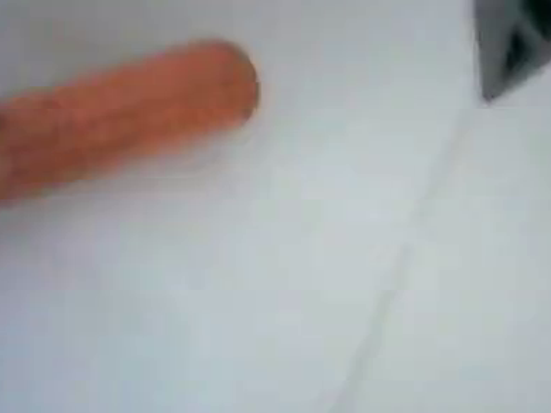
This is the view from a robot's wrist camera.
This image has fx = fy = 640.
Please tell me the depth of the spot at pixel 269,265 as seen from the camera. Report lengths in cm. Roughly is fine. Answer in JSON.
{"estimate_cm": 17}
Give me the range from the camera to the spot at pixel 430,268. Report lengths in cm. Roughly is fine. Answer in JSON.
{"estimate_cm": 15}
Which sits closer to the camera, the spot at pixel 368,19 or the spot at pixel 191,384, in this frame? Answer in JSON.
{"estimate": "spot at pixel 368,19"}
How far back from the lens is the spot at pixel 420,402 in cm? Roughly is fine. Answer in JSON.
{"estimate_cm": 16}
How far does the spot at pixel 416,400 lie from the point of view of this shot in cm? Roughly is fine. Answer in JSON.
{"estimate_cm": 16}
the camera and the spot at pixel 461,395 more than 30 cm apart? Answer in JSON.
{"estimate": false}
